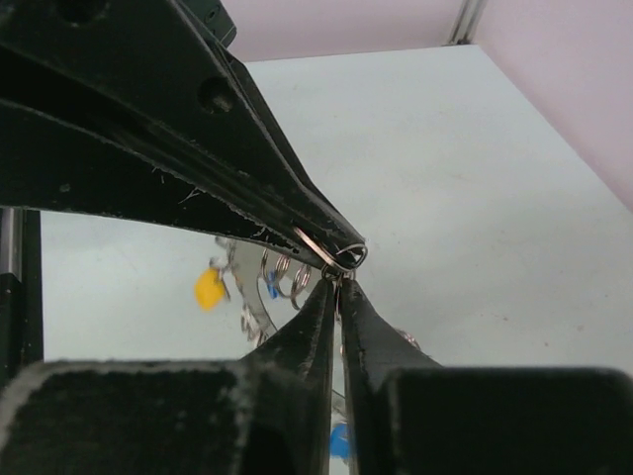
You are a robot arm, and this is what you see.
how far away is point (160, 222) from the camera in this shot
=> about 0.103 m
Tell me the distance between point (590, 395) and point (15, 249).
=> about 0.505 m
Point (590, 395) — depth?
=> about 0.032 m
Taking depth into account, what's the distance between point (534, 347) and point (19, 406)?
=> about 0.476 m
